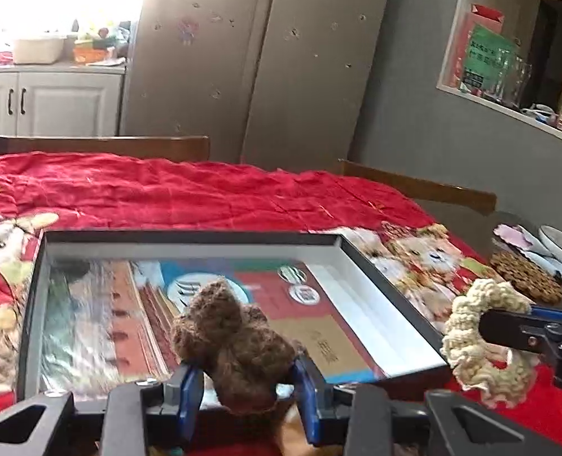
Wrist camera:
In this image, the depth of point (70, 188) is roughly 50 centimetres.
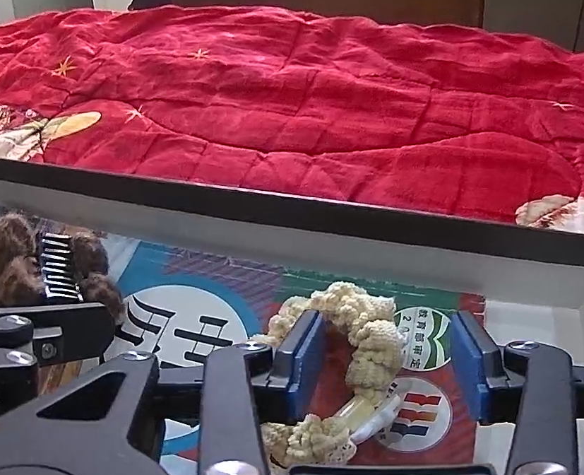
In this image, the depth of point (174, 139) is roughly 32 centimetres.
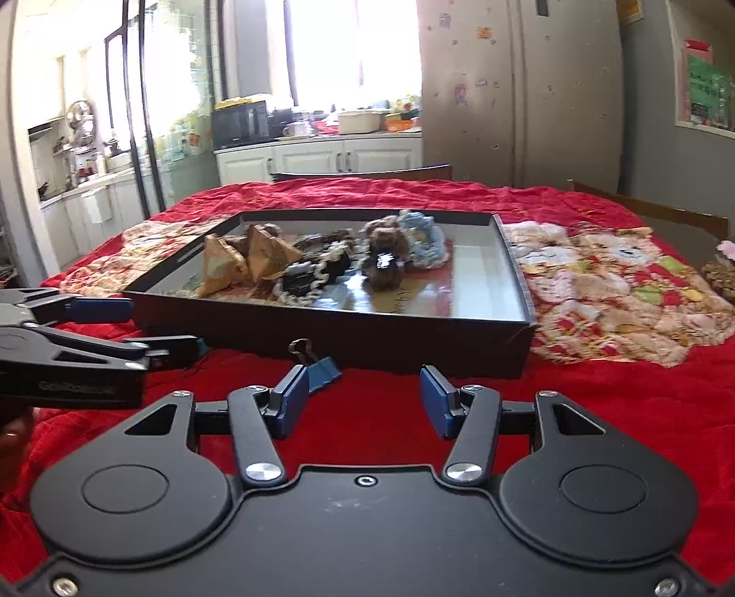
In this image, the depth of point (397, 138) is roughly 167 centimetres.
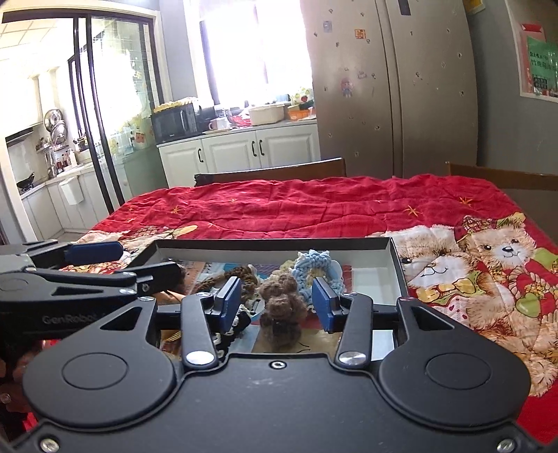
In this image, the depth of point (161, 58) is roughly 191 centimetres.
